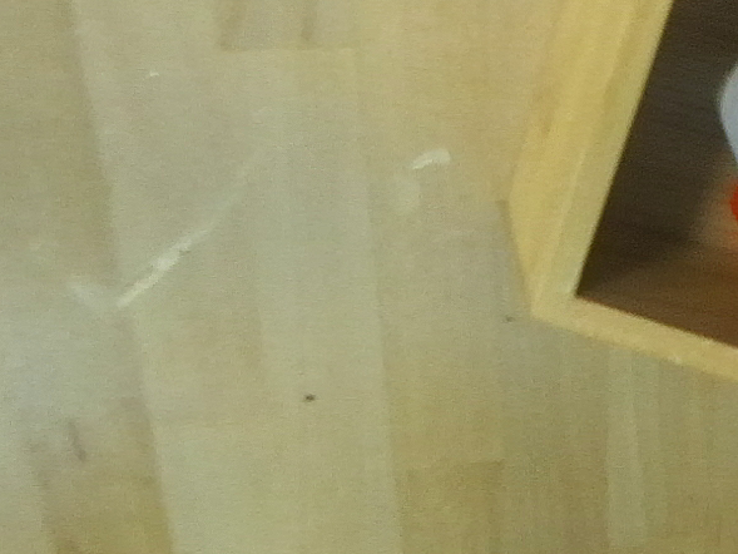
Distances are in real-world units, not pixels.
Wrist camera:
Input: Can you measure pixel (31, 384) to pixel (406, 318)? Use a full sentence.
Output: Measured in 3D, the distance from pixel (31, 384) to pixel (406, 318) is 8.7 cm.
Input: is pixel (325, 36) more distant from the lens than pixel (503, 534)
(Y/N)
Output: N.
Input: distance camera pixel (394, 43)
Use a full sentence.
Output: The depth at pixel (394, 43) is 29.8 cm.
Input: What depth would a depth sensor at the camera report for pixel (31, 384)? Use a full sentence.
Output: Measured from the camera, pixel (31, 384) is 33.3 cm away.
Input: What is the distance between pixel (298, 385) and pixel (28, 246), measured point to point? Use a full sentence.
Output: Measured in 3D, the distance from pixel (298, 385) to pixel (28, 246) is 6.8 cm.
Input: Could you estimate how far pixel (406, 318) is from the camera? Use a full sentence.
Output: Pixel (406, 318) lies at roughly 32.8 cm from the camera.
